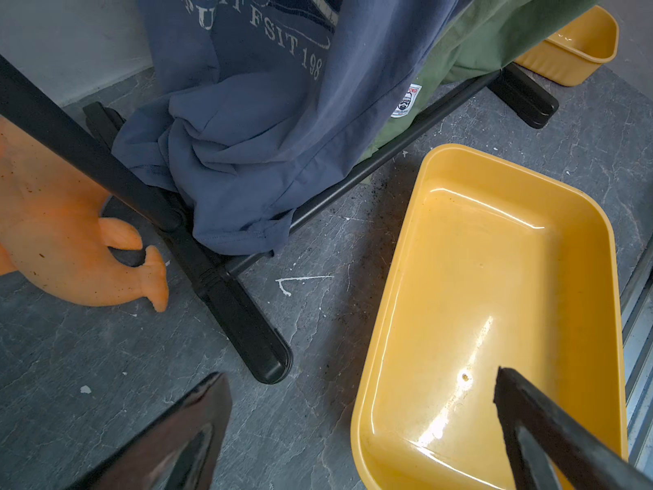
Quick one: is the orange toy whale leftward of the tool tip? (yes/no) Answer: yes
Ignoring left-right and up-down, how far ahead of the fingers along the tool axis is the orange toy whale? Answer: 173 mm
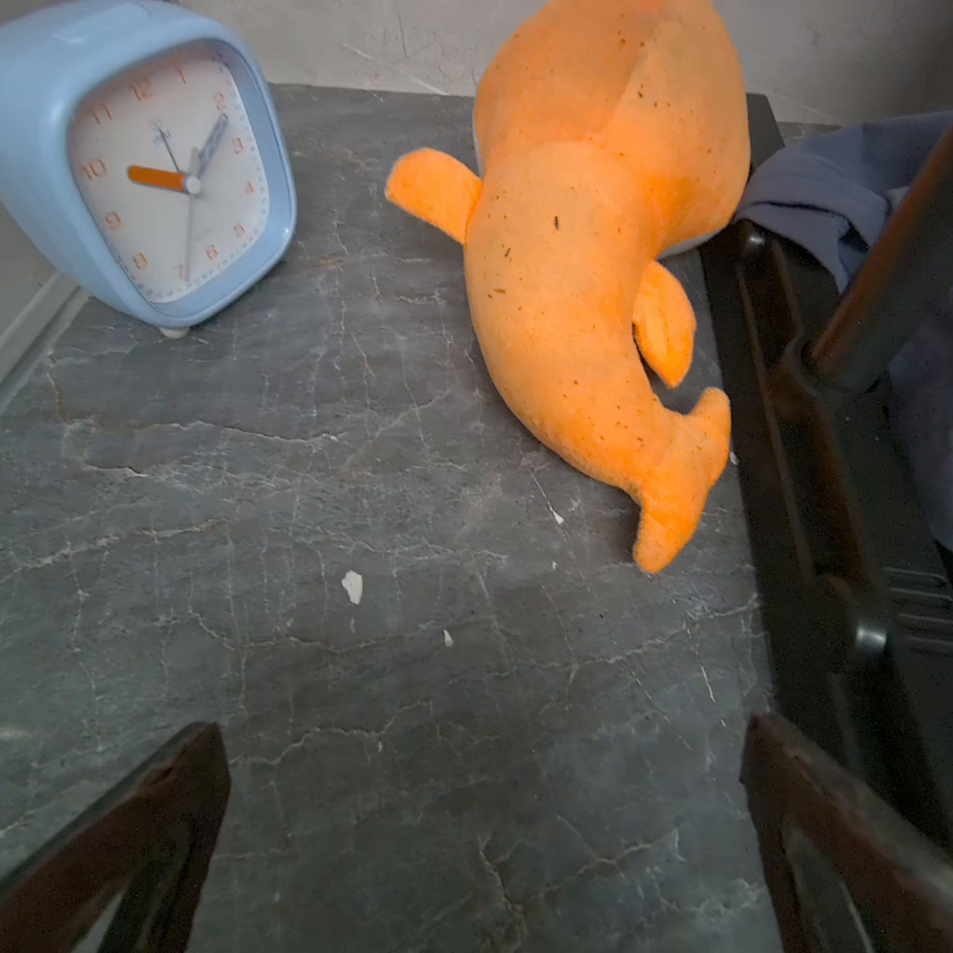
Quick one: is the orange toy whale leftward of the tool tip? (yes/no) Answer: no
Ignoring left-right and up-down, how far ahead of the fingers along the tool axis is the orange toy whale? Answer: 150 mm
